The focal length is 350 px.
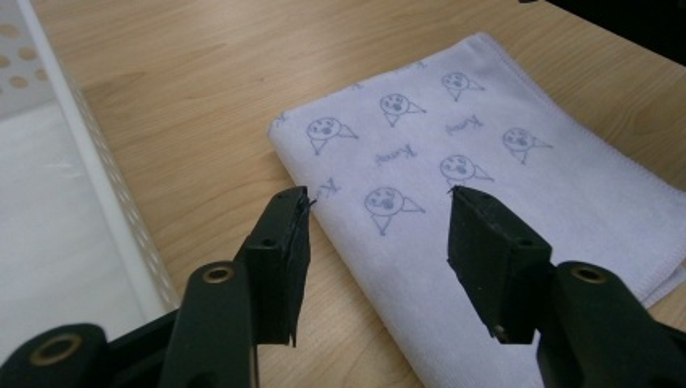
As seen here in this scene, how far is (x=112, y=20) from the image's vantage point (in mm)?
326

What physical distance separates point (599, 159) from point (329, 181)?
6.42 inches

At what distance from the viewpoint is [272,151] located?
0.24m

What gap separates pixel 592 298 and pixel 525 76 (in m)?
0.23

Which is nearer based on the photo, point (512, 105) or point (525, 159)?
point (525, 159)

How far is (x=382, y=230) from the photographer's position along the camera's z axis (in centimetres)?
17.0

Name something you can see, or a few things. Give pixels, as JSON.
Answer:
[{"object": "cloth", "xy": [478, 186]}]

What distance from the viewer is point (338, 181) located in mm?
186

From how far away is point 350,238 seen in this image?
171 mm

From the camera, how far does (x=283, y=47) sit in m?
0.31

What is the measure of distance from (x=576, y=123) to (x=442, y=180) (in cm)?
11.3

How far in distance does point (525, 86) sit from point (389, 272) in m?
0.17

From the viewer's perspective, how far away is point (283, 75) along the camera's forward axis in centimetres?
28.5

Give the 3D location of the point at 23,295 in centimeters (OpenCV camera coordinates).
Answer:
(-16.3, 5.1, 17.8)

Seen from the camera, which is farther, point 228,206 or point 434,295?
point 228,206

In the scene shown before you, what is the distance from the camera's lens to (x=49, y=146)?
23.4cm

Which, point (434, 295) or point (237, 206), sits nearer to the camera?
point (434, 295)

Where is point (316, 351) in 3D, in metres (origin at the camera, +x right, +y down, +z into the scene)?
(-0.013, 0.075, 0.167)
